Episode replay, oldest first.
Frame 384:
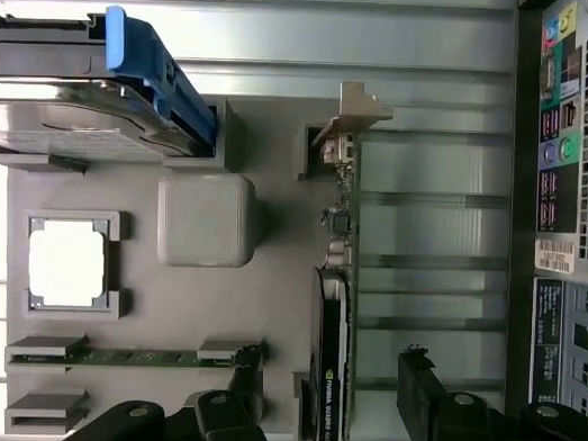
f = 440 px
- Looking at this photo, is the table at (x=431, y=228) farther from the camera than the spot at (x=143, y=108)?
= Yes
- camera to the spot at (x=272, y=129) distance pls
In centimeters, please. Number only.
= 27.8
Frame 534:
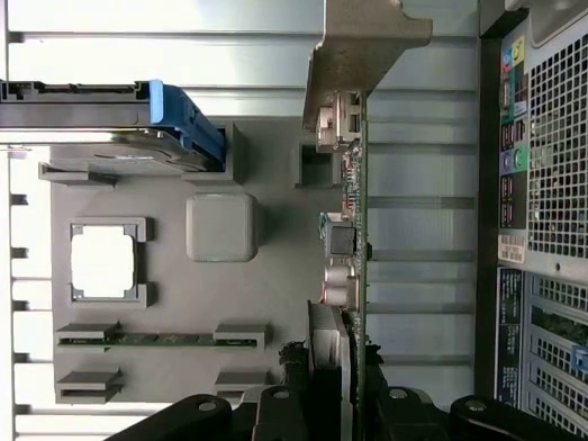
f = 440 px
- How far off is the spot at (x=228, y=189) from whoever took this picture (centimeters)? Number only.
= 32.6
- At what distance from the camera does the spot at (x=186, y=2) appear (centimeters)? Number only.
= 33.2
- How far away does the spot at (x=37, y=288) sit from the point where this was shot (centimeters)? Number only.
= 33.8
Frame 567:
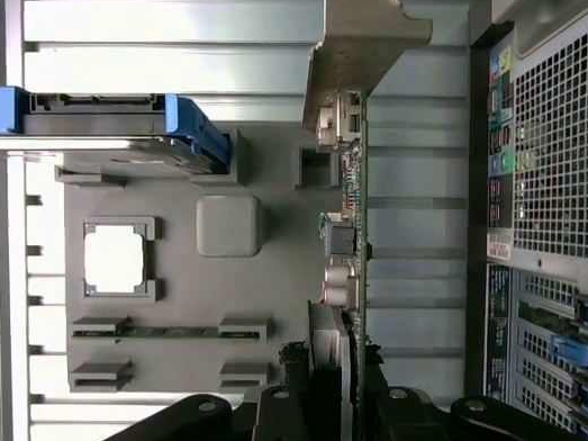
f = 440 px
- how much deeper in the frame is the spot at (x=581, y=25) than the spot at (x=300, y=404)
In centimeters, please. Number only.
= 11.7
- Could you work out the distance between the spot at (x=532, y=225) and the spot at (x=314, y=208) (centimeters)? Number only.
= 15.3
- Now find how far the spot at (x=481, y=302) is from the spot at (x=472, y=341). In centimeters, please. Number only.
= 3.1
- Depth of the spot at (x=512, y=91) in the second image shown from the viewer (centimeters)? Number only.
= 29.2
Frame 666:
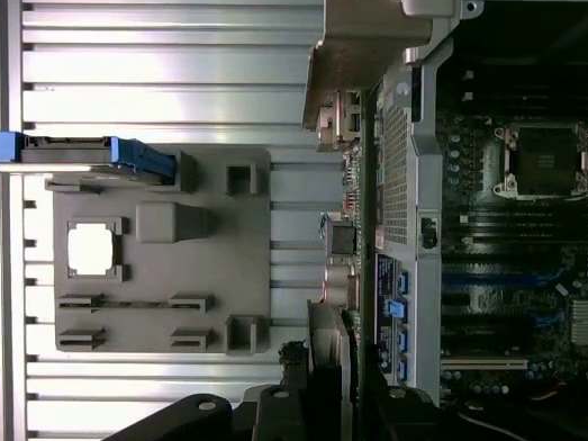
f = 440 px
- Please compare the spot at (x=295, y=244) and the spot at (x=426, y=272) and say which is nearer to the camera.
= spot at (x=426, y=272)
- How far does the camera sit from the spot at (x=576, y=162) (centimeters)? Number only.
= 42.4
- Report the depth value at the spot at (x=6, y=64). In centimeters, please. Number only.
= 46.3
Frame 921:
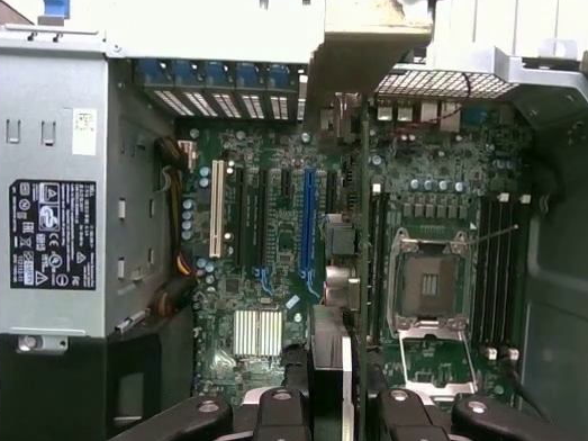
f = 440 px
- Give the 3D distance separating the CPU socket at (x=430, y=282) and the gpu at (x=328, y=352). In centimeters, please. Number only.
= 30.6
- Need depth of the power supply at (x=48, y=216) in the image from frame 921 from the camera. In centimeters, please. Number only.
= 26.1
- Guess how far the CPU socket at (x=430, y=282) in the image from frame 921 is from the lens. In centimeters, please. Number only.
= 40.7
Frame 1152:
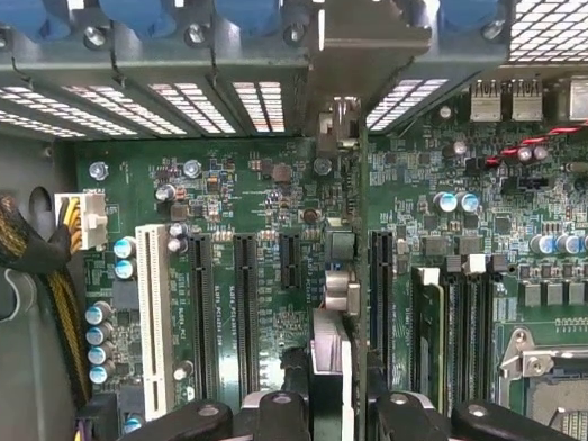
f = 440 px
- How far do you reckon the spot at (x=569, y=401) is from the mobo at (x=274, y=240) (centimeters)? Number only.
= 16.1
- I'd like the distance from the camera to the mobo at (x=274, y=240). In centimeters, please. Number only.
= 20.3
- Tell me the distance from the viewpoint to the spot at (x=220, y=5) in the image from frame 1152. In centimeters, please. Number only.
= 8.1
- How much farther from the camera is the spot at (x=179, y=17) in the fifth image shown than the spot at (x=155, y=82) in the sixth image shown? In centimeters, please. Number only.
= 31.5
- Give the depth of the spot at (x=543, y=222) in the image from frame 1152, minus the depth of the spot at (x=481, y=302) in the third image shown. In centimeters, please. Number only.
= -12.7
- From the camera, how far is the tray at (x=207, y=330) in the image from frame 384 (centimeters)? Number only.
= 27.7
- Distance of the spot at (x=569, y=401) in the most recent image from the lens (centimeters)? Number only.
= 20.5
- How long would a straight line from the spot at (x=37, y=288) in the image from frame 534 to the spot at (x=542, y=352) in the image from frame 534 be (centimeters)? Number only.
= 36.6
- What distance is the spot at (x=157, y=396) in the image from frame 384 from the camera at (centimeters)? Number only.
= 27.6
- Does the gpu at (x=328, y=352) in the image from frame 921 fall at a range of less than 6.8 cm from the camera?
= No
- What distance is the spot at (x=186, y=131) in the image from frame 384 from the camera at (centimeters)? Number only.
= 20.0
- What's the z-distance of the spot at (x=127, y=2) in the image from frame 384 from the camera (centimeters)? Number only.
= 28.5
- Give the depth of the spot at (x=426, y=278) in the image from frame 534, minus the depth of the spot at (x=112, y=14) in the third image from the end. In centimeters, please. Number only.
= -13.1
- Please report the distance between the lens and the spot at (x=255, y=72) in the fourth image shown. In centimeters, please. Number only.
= 45.3
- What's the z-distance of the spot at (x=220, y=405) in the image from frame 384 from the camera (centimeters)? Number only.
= 9.9
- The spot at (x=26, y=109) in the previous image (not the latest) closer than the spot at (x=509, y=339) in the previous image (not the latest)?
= Yes
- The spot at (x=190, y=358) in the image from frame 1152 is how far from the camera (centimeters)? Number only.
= 20.4
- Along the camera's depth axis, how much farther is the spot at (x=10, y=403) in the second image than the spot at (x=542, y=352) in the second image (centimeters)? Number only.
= 5.4
